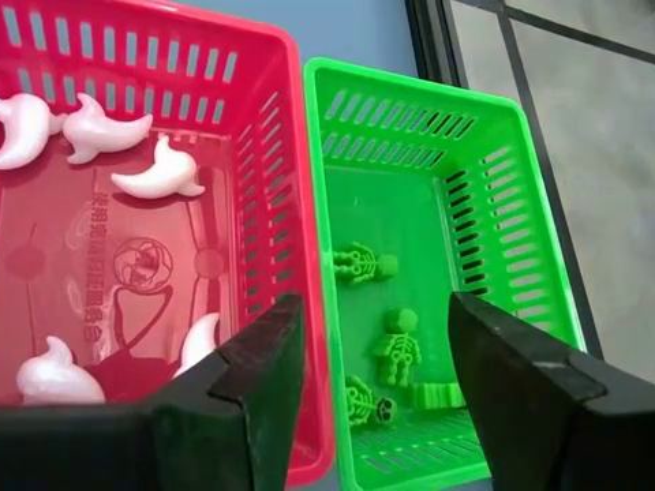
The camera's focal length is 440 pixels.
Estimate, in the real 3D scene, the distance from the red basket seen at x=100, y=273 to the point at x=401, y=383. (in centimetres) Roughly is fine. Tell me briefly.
It's about 13 cm.

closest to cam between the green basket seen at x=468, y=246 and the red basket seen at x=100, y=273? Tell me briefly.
It's the red basket.

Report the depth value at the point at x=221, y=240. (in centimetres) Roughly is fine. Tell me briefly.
I'd say 18 cm.

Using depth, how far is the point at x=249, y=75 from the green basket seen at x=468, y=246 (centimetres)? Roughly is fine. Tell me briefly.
Looks like 13 cm.

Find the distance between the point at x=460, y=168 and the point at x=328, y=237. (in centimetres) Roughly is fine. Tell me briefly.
Approximately 12 cm.

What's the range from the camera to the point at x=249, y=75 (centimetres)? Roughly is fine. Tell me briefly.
The depth is 17 cm.

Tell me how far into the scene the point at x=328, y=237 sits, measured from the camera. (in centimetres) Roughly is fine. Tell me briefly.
It's roughly 14 cm from the lens.

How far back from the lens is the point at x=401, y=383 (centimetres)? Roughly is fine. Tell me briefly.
19 cm, roughly.

